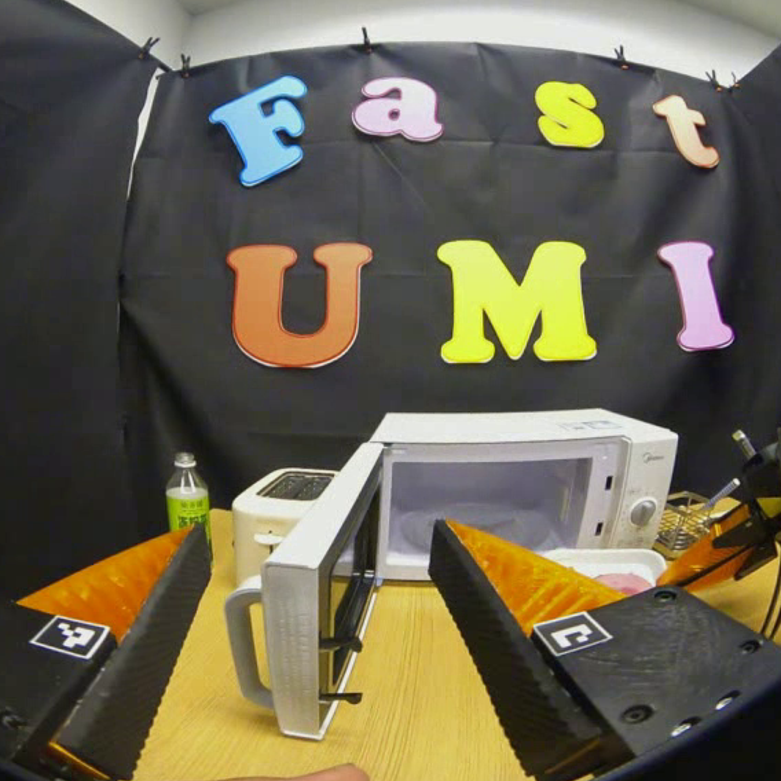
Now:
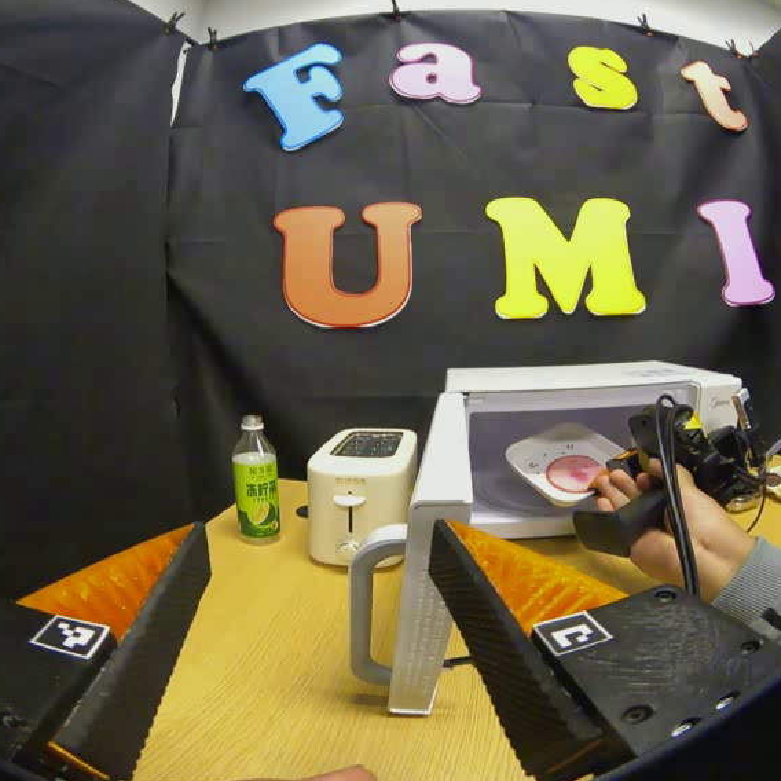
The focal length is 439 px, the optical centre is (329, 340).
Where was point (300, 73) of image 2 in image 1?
[265, 106]
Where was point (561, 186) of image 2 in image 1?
[517, 228]
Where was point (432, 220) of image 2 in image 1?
[383, 262]
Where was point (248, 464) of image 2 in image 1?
[180, 498]
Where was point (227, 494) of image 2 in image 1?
[163, 523]
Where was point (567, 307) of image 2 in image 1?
[514, 352]
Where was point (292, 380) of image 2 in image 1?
[237, 415]
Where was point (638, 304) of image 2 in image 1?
[588, 350]
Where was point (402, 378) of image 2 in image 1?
[343, 419]
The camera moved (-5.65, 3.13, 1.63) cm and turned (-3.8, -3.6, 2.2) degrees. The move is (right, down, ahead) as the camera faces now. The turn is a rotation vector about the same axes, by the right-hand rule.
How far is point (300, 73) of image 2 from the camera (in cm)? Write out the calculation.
Same point in image 1: (265, 106)
Lens distortion: too large to triangulate
Depth by eye ~ 95.7 cm
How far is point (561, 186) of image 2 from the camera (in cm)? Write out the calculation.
Same point in image 1: (517, 228)
Lens distortion: too large to triangulate
Depth by eye ~ 82.1 cm
